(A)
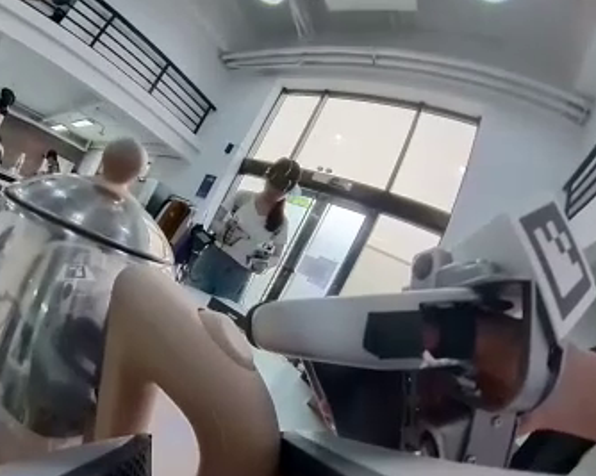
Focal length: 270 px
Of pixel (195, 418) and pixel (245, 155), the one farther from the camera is pixel (245, 155).
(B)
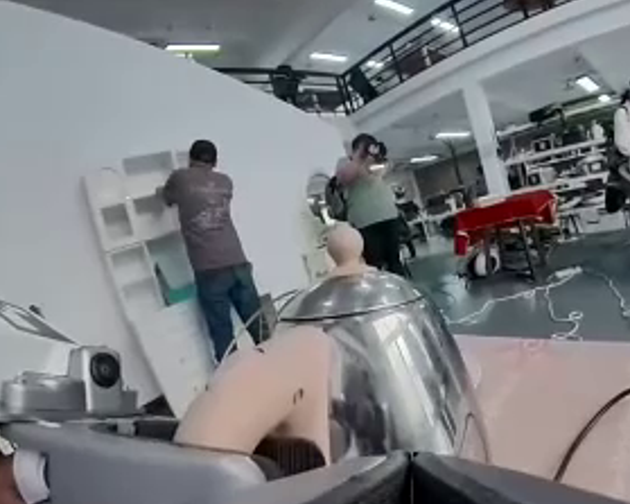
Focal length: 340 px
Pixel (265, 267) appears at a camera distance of 10 ft.
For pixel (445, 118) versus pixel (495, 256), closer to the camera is pixel (495, 256).
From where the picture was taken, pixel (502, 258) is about 10 ft away.
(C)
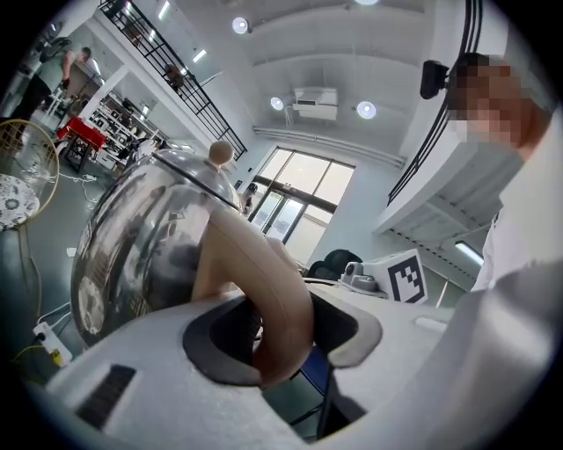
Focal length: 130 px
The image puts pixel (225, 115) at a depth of 13 ft.
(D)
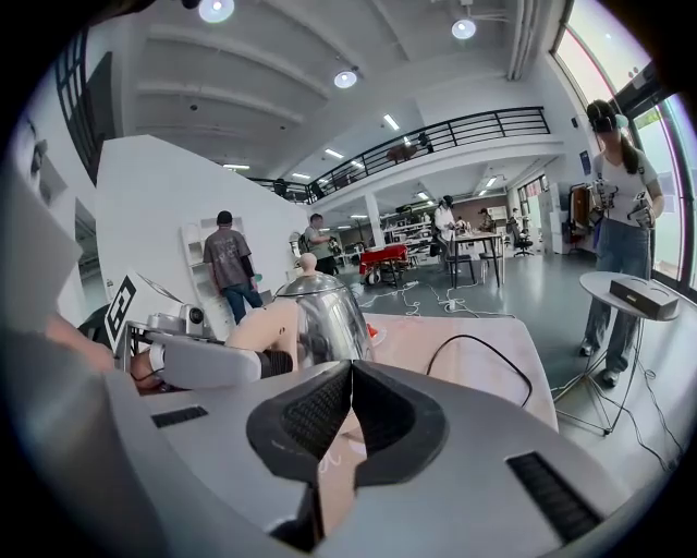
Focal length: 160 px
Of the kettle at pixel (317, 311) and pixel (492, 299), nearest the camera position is the kettle at pixel (317, 311).
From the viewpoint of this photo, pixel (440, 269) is 11 ft away.
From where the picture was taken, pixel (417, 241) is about 14 ft away.
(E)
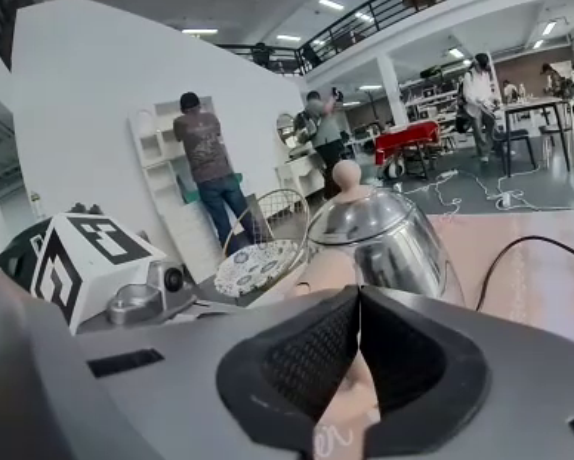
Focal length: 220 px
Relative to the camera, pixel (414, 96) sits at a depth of 11 ft.
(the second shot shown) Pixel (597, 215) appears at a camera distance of 11 ft.
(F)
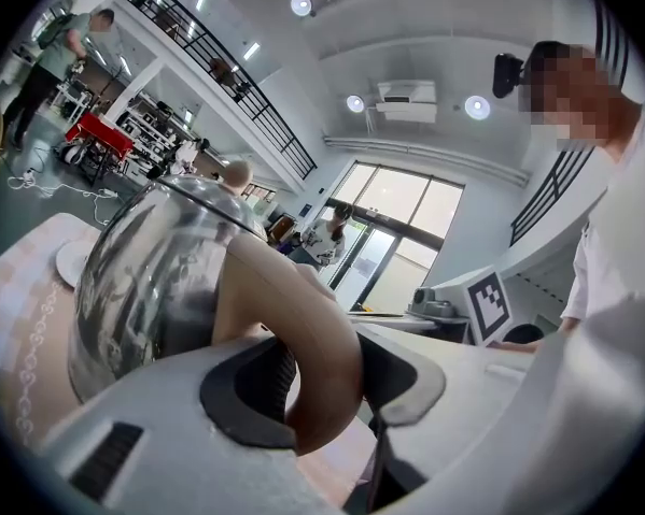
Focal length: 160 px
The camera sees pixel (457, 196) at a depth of 11 ft.
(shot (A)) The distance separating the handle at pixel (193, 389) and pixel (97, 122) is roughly 21 ft.
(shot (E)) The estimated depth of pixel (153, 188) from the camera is 8 ft.
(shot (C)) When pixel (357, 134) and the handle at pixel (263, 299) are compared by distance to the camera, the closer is the handle at pixel (263, 299).
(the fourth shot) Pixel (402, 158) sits 13 ft from the camera.
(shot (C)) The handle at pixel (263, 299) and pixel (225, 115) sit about 20 ft from each other.
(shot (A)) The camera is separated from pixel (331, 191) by 14 ft.
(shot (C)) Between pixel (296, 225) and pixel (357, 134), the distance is 14 ft.
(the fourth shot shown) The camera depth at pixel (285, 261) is 11 ft.
